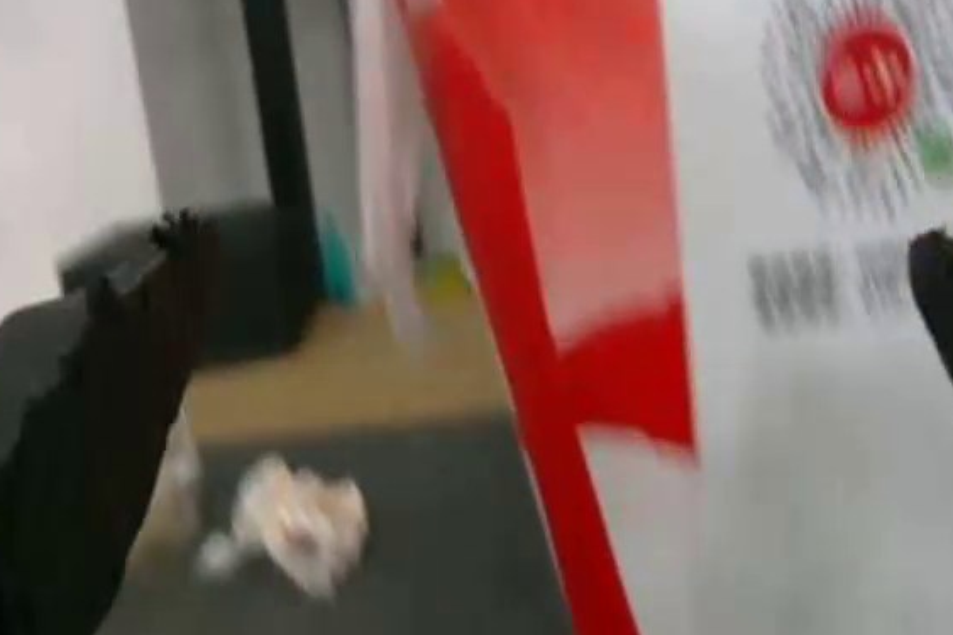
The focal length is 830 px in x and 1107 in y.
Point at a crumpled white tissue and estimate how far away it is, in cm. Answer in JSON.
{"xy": [297, 522], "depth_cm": 45.4}
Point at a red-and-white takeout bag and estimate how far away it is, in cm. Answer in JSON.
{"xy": [764, 146], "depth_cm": 19.5}
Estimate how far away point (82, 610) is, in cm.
9.0
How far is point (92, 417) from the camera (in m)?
0.094
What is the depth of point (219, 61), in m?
1.026
